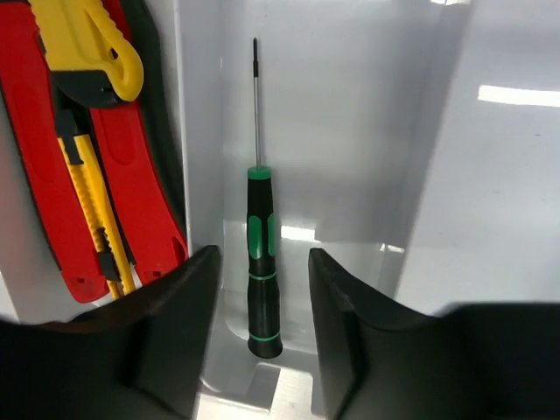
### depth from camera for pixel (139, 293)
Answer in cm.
9.2

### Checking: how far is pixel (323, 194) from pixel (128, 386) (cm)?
10.4

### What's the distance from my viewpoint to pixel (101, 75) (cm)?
11.4

